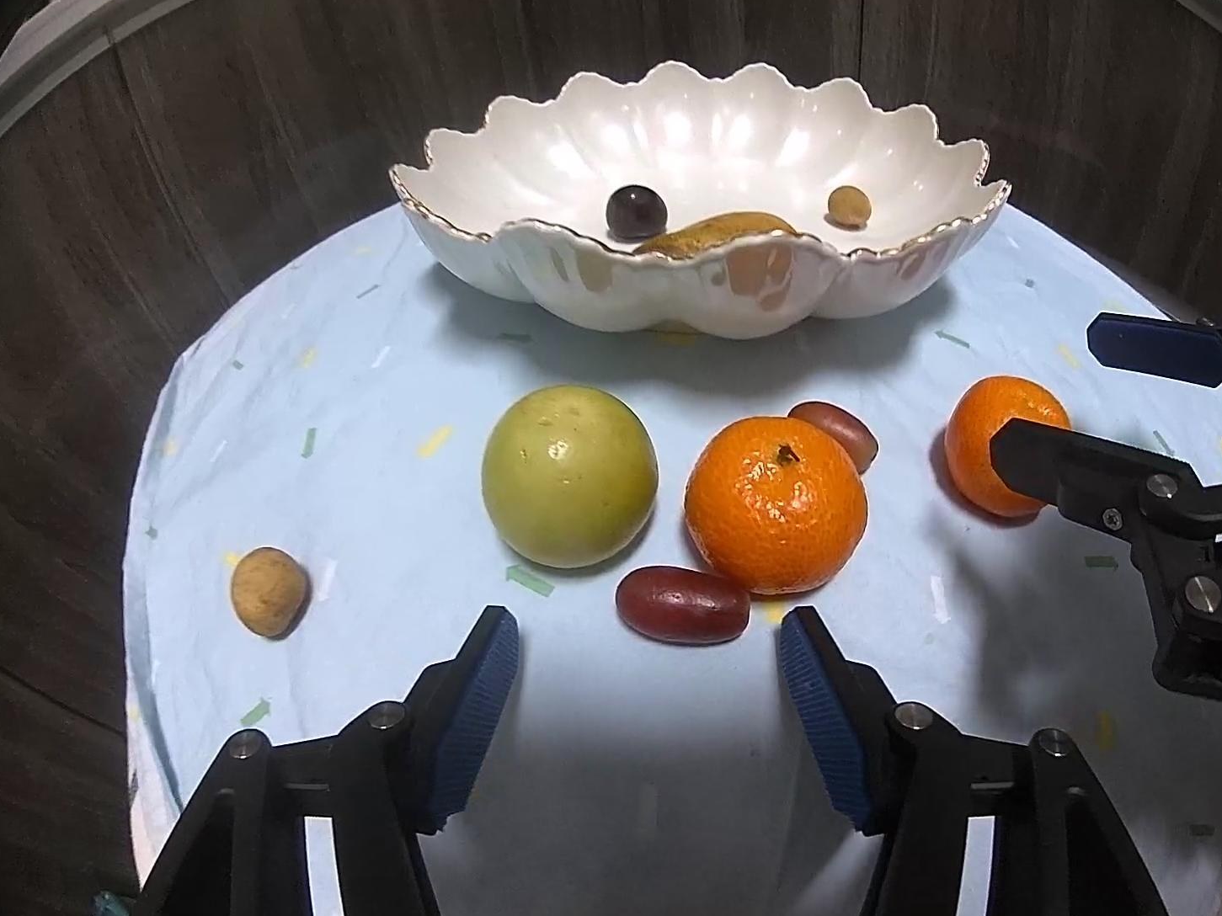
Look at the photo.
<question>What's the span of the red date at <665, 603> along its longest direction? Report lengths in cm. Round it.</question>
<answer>about 3 centimeters</answer>
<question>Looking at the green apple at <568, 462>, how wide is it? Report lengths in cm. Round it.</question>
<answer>about 4 centimeters</answer>
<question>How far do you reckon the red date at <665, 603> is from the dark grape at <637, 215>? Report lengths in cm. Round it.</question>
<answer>about 18 centimeters</answer>
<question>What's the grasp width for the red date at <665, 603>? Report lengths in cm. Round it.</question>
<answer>about 2 centimeters</answer>
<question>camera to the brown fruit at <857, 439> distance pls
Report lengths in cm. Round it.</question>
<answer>about 15 centimeters</answer>
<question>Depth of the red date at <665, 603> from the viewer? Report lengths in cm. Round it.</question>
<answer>about 12 centimeters</answer>
